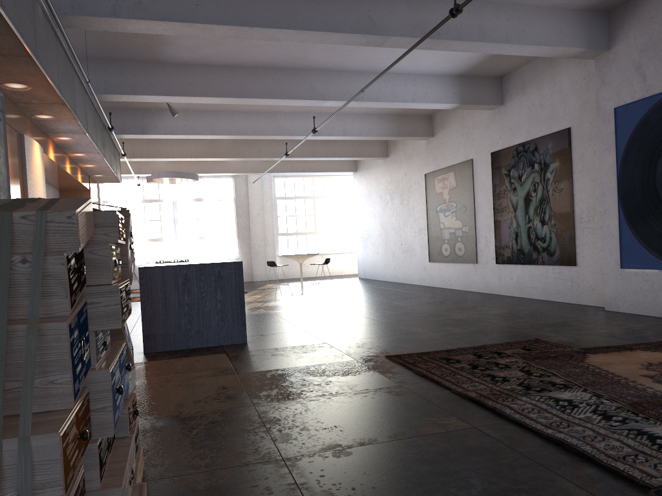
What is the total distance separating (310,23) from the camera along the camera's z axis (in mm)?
6324

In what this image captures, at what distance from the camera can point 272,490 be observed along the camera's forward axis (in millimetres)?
2547

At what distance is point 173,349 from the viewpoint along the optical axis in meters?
6.45

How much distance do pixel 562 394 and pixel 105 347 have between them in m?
2.84

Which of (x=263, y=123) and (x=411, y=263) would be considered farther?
(x=411, y=263)

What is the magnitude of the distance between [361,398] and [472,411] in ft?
2.67

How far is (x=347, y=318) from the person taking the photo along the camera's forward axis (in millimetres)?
8526

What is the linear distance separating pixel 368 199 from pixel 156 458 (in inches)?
589

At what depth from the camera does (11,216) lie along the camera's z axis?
154 cm

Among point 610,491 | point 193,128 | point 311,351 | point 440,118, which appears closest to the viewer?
point 610,491

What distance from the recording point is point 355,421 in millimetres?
3486

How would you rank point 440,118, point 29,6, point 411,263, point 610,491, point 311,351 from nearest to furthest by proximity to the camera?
point 610,491 < point 29,6 < point 311,351 < point 440,118 < point 411,263

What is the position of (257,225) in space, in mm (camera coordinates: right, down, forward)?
(-3461, -1255, 20262)

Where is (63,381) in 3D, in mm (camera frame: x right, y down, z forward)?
(-802, 332, 1572)

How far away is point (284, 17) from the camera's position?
20.4 feet

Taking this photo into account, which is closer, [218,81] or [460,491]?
[460,491]

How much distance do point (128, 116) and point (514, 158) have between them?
290 inches

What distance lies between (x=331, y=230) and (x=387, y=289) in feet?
27.7

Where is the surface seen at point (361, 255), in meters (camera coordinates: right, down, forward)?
(0.21, -0.17, 18.61)

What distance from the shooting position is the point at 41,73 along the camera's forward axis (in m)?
4.98

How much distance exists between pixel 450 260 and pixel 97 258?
1110 centimetres

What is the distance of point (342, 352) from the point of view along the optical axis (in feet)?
19.0

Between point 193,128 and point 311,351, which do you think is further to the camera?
point 193,128
